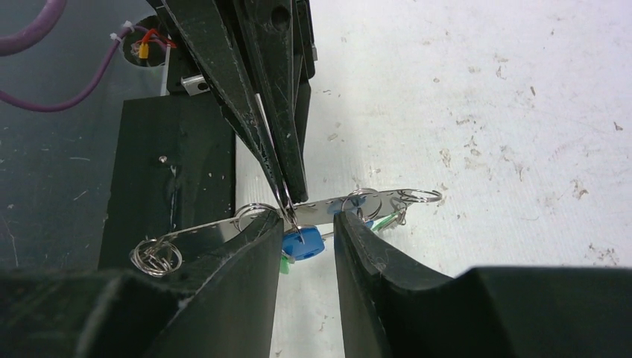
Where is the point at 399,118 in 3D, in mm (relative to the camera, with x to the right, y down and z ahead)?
(96, -67, 366)

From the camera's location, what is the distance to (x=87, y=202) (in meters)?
0.342

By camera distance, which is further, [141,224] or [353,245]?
[141,224]

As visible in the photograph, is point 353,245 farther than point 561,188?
No

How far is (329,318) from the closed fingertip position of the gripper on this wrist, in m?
0.178

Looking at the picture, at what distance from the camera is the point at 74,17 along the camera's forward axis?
0.448 meters

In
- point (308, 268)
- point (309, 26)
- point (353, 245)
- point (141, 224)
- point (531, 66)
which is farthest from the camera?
point (531, 66)

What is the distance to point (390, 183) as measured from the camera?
1.105ft

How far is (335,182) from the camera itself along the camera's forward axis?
0.340 m

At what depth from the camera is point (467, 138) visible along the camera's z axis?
0.352m

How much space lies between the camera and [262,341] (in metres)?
0.102

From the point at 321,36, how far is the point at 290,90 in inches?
12.36

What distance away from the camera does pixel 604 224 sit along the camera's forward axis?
12.24 inches

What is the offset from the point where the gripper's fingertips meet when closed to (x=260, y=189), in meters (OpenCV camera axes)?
(-0.053, -0.007, 0.192)

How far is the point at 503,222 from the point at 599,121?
0.171m

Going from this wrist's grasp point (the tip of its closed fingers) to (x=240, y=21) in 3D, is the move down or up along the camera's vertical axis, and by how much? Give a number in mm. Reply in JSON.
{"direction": "up", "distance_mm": 83}

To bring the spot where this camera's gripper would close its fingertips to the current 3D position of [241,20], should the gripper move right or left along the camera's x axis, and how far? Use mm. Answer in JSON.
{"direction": "left", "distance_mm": 27}

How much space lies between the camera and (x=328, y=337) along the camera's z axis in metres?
0.284

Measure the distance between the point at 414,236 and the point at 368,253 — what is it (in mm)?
240

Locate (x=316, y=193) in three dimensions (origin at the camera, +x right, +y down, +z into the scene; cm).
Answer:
(0.3, 1.6, 33.6)

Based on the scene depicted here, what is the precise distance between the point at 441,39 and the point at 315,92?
0.178m

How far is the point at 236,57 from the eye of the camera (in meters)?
0.132

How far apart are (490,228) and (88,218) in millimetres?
410

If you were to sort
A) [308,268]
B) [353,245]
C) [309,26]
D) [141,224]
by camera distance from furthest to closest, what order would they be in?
[141,224] > [308,268] > [309,26] > [353,245]

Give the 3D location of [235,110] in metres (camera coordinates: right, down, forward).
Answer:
(-0.034, -0.029, 0.139)

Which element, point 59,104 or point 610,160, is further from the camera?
point 59,104

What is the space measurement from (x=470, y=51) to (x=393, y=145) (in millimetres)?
168
